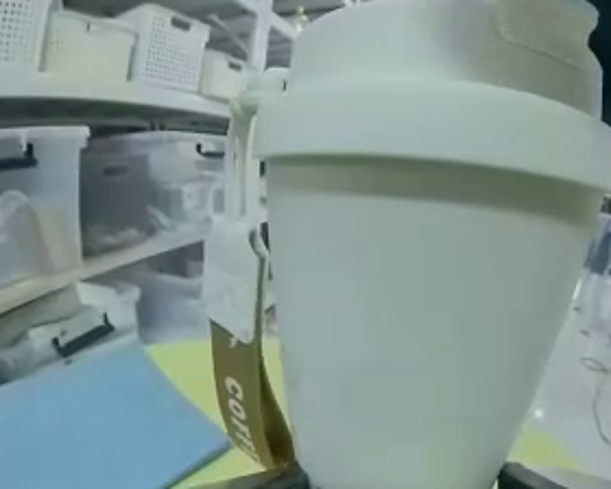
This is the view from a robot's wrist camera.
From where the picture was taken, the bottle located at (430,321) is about 5.9 cm away.
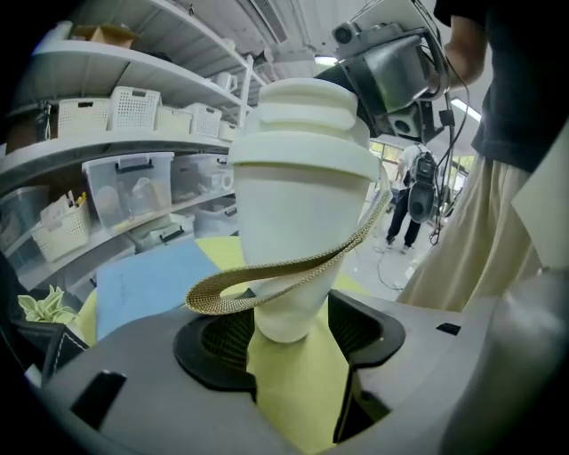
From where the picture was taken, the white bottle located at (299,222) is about 5.6 cm away.
